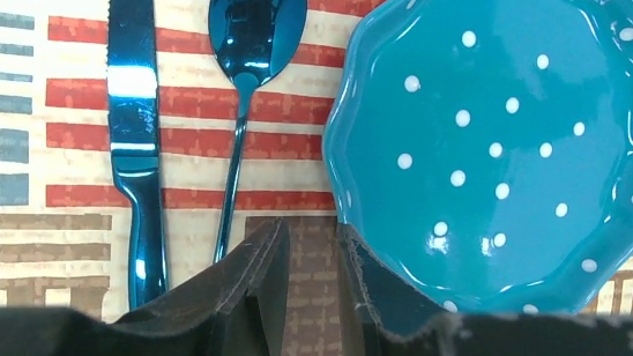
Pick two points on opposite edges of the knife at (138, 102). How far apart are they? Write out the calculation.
Actual span ≈ 1.9 cm
Opposite edges: (109, 104), (157, 101)
Apparent span = √((157 - 109)² + (104 - 101)²) = 48 px
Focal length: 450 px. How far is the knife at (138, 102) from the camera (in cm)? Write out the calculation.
Depth = focal length × actual span / apparent span = 450 × 1.9 / 48 = 17.8 cm
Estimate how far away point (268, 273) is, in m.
0.110
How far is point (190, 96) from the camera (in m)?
0.196
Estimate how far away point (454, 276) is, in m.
0.240
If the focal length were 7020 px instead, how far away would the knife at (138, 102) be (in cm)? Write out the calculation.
Depth = focal length × actual span / apparent span = 7020 × 1.9 / 48 = 277.9 cm
